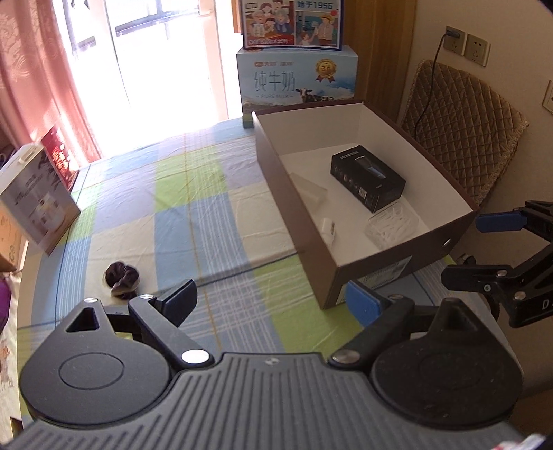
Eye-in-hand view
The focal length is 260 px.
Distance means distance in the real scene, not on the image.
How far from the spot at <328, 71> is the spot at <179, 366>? 22.9 inches
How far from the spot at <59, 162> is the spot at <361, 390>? 26.7 inches
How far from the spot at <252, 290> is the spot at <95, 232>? 13.2 inches
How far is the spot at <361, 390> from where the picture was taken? 1.9 inches
